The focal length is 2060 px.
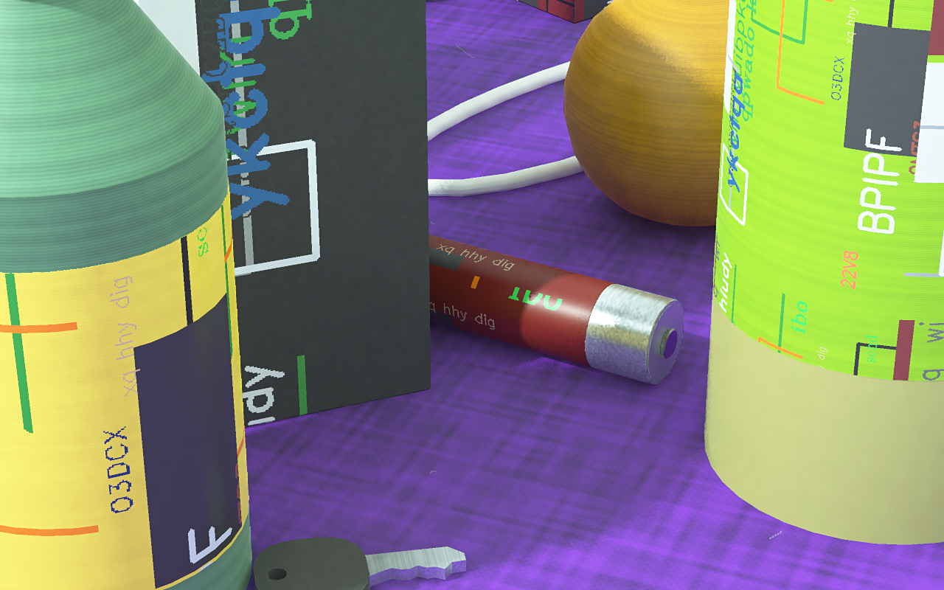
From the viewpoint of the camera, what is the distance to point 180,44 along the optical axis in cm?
42.8

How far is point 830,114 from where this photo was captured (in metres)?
0.396

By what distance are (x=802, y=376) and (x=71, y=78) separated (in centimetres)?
16.3

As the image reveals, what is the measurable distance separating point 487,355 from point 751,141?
11.5cm

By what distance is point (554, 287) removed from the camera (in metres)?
0.495

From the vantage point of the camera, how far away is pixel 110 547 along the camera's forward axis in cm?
38.6

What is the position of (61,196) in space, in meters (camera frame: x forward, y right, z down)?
(0.351, -0.070, -0.017)

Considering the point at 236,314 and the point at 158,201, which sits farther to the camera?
the point at 236,314

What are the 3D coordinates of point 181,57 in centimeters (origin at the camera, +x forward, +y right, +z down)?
(37.9, -5.4, -4.4)

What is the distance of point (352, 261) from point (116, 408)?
10.5cm

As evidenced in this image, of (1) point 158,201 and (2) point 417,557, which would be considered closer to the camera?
(1) point 158,201

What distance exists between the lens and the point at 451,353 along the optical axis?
50.7 cm

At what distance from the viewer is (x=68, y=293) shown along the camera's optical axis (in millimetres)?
360

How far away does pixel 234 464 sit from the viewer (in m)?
0.404

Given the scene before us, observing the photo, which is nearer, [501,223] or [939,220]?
[939,220]

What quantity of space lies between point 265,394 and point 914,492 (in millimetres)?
148

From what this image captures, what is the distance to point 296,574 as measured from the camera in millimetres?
419
